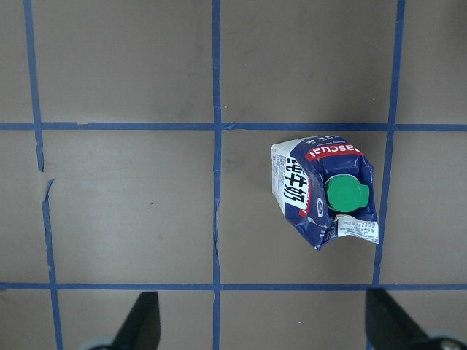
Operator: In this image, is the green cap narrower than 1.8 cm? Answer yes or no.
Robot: No
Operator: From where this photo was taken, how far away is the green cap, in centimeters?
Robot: I'd estimate 28.5 cm.
